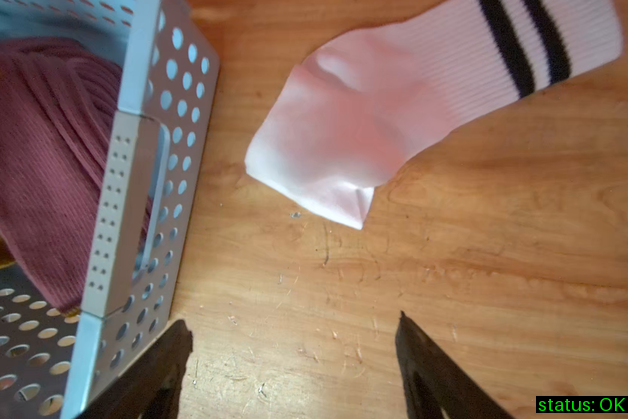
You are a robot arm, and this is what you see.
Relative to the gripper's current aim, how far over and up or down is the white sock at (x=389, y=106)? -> 57 mm right, 61 mm up
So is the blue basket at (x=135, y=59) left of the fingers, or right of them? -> left
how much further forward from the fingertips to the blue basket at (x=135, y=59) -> approx. 49 mm
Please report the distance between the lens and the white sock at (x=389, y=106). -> approx. 153 mm
